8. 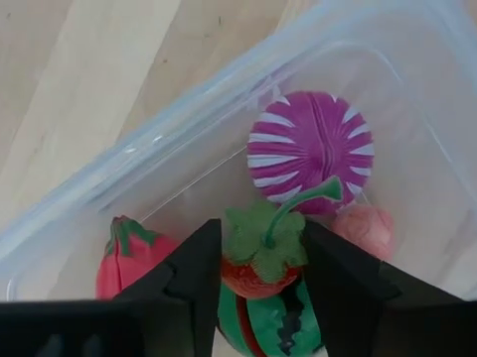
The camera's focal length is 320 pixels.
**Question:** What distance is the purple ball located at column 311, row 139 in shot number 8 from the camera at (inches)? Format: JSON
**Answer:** {"estimate_in": 4.9}

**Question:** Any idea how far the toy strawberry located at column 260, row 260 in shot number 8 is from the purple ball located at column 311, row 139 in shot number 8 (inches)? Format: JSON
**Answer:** {"estimate_in": 2.1}

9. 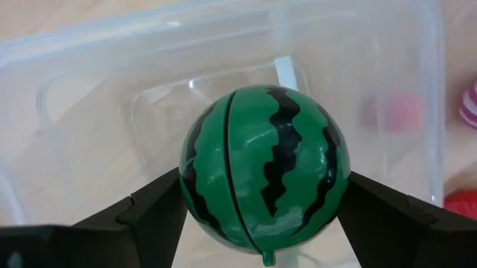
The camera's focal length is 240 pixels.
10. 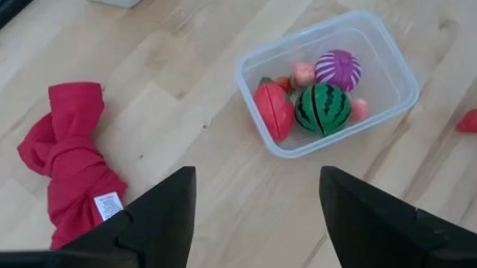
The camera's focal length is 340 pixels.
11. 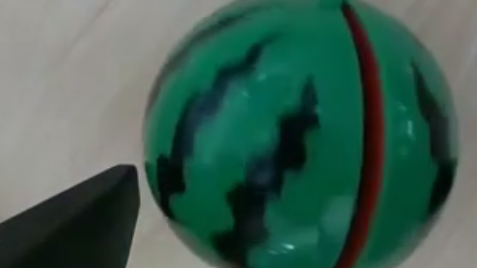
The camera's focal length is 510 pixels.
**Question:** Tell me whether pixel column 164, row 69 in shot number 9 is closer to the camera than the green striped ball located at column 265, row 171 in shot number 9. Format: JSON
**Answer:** {"estimate": false}

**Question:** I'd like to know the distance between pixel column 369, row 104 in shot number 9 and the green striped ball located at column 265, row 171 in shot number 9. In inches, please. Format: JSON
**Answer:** {"estimate_in": 5.5}

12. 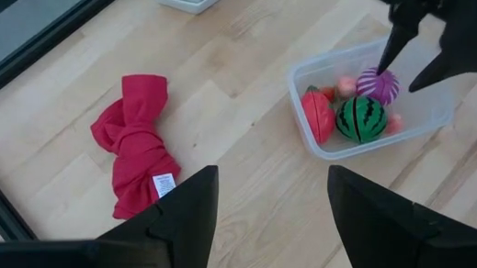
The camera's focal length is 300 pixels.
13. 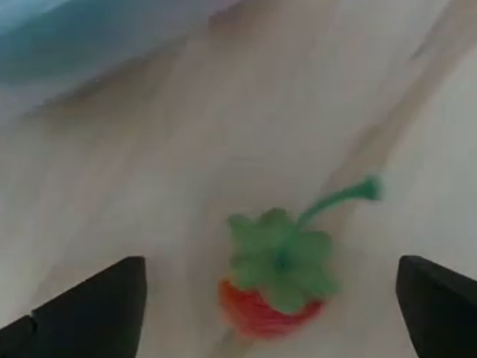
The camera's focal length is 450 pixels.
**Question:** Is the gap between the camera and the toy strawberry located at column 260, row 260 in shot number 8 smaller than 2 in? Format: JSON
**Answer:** {"estimate": false}

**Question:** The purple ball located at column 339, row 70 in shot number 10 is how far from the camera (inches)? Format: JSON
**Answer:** {"estimate_in": 15.6}

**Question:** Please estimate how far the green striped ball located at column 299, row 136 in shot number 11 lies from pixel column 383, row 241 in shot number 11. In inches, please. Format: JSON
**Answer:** {"estimate_in": 1.0}

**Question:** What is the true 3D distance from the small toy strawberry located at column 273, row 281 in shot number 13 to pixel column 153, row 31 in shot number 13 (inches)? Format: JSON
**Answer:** {"estimate_in": 2.8}

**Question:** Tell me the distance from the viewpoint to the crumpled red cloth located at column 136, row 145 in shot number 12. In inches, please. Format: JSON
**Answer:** {"estimate_in": 14.1}

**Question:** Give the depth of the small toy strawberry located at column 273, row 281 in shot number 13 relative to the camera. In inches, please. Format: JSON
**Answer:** {"estimate_in": 4.1}

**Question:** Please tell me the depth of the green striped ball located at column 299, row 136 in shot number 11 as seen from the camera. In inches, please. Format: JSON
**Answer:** {"estimate_in": 3.4}

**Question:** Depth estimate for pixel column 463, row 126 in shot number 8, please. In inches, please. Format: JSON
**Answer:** {"estimate_in": 6.7}

